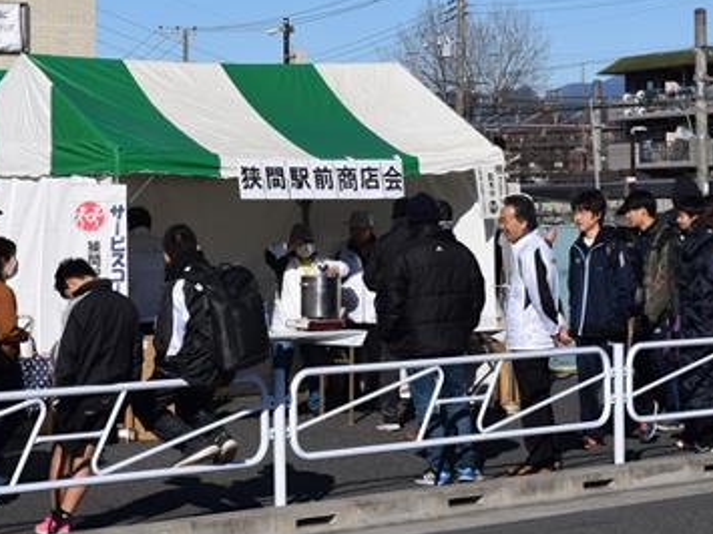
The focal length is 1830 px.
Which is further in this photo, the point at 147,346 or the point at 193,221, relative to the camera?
the point at 193,221

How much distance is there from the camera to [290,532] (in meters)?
10.6

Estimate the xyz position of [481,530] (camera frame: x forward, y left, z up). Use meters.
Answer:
(10.70, -0.72, -1.54)

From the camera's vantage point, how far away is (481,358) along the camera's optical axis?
1142 centimetres

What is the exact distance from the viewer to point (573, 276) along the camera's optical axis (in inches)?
534

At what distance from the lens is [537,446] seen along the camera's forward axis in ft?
40.5

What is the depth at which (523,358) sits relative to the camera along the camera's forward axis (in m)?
12.1

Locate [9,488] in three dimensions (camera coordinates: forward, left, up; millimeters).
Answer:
(9864, 1884, -1204)

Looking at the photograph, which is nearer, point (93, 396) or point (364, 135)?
point (93, 396)

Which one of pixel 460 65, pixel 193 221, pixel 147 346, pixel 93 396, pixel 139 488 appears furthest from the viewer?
pixel 460 65

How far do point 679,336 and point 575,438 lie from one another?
4.41ft

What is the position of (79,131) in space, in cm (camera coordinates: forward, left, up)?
(1569, 239, 117)

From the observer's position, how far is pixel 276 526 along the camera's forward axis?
10518mm

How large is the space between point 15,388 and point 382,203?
7595mm

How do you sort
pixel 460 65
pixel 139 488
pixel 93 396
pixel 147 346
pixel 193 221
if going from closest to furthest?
pixel 93 396, pixel 139 488, pixel 147 346, pixel 193 221, pixel 460 65

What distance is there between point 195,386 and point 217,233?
8001 mm

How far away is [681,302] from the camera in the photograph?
13545 mm

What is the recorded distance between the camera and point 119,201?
15303 millimetres

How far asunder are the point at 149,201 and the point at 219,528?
26.4ft

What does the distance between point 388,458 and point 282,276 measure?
3.42 m

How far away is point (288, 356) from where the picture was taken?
16.9 metres

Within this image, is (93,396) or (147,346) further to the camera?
(147,346)

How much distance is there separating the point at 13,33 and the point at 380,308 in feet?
77.5
